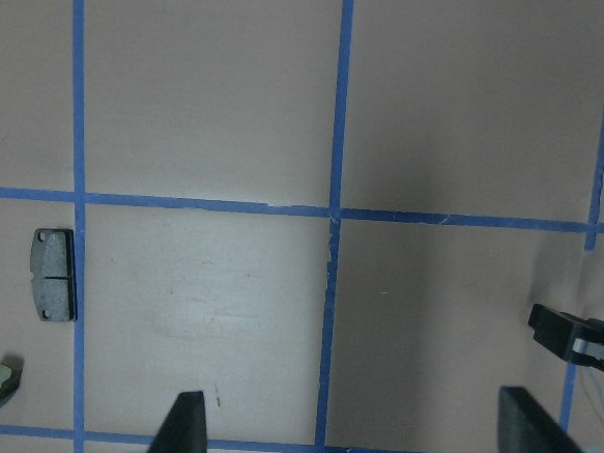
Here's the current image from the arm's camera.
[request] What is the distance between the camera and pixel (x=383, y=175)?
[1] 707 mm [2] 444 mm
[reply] 2
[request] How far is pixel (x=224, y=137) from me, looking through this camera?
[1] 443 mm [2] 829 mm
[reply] 1
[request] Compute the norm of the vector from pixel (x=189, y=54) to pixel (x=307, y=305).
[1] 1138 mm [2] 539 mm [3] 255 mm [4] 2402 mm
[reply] 3
